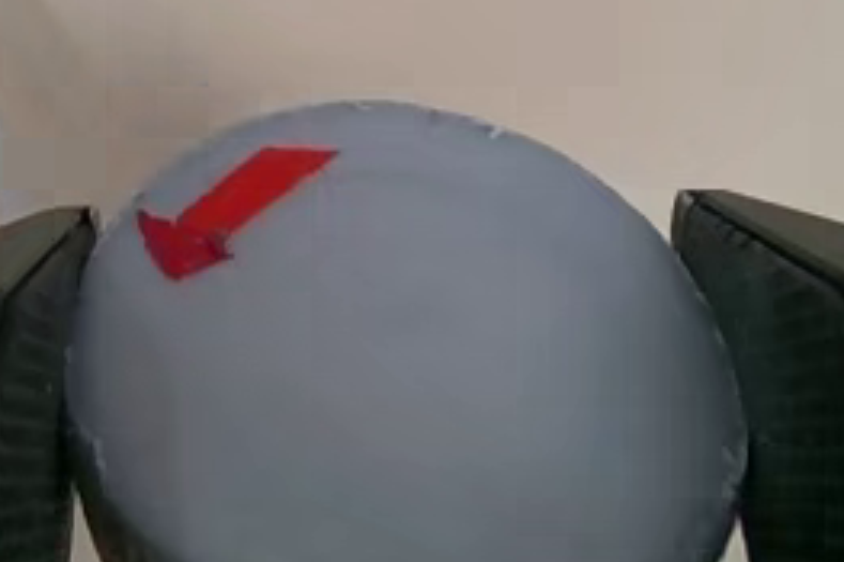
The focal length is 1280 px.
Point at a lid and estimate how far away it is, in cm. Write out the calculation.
Position in the image: (402, 403)
Opposite edges: (68, 427), (746, 427)
Apparent size = 746 - 68 = 678 px
Actual size ≈ 4.6 cm
Depth = focal length * actual size / apparent size = 1280 * 4.6 / 678 = 8.7 cm
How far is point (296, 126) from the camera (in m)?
0.10
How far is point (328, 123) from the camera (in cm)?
10.1
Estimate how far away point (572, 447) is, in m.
0.08
